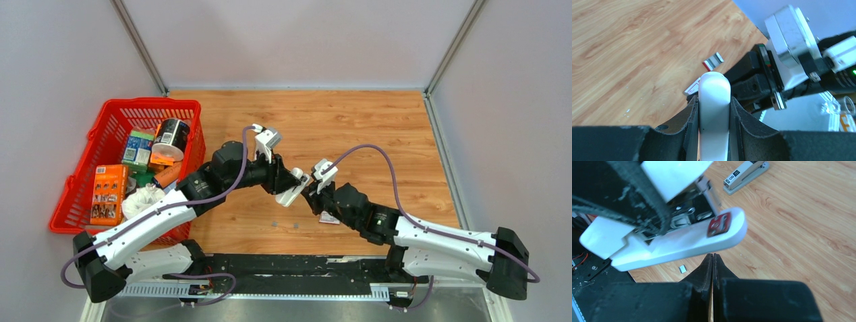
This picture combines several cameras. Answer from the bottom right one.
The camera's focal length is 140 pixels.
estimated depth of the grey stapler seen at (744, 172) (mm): 360
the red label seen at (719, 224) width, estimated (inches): 0.5
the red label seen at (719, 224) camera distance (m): 0.076
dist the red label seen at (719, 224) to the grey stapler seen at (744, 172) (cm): 33.6
